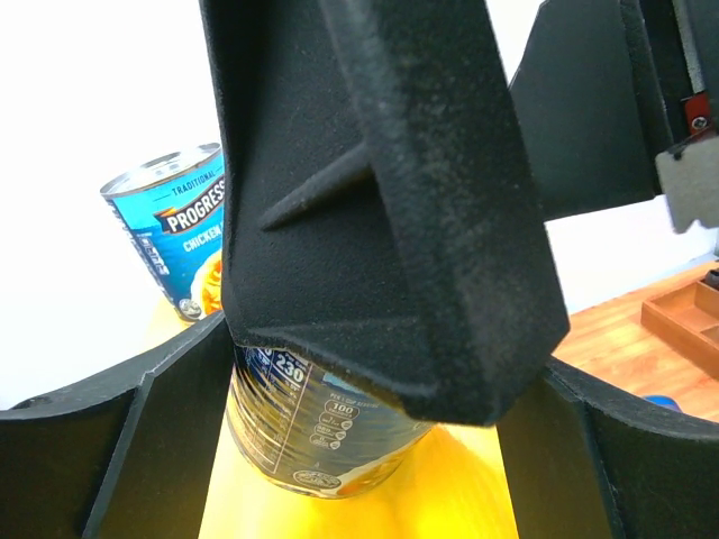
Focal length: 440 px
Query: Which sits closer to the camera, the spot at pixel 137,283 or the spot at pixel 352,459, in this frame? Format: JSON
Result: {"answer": "spot at pixel 352,459"}
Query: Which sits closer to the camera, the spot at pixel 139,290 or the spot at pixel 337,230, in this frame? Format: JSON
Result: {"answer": "spot at pixel 337,230"}
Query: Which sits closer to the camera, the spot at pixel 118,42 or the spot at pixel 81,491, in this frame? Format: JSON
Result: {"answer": "spot at pixel 81,491"}
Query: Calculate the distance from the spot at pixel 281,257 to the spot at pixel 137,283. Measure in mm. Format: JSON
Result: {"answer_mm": 590}
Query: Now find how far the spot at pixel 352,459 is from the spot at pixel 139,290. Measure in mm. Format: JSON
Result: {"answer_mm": 550}
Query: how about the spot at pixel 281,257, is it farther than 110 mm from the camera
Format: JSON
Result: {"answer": false}
